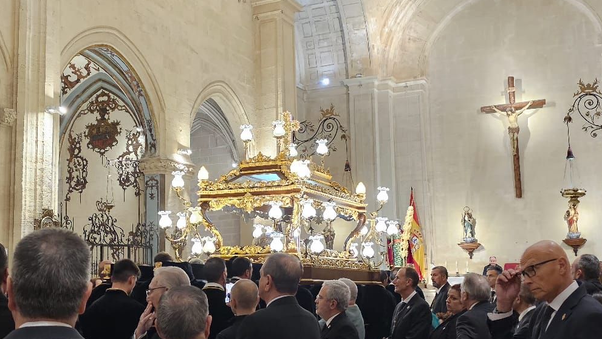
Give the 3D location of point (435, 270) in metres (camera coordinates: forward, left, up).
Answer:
(9.05, -1.43, -1.08)

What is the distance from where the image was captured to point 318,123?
22960 mm

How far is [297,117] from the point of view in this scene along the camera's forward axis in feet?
72.0

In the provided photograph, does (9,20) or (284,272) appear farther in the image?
(9,20)

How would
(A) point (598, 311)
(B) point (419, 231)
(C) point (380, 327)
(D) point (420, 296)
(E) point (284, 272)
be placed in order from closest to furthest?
(A) point (598, 311) < (E) point (284, 272) < (D) point (420, 296) < (C) point (380, 327) < (B) point (419, 231)

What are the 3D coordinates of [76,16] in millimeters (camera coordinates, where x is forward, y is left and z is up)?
(12418, 3381, 2308)

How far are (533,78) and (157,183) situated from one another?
11.7m

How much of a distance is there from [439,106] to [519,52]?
96.2 inches

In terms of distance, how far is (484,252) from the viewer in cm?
2149

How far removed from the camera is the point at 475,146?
22333mm

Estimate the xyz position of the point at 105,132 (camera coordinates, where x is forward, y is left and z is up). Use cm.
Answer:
(1724, 408, 78)

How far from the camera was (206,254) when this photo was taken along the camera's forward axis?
43.9 feet

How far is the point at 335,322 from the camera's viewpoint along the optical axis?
5.54 meters

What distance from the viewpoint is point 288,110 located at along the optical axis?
17.1 m

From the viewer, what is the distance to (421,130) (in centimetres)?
2260

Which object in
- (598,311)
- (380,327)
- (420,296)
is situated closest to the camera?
(598,311)

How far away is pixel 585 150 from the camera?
21113mm

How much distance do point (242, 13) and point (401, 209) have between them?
7487 mm

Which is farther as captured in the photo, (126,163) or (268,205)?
(126,163)

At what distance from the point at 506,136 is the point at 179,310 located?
19797 mm

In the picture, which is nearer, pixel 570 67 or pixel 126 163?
pixel 126 163

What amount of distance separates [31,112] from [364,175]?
1233 cm

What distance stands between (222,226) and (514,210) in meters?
7.55
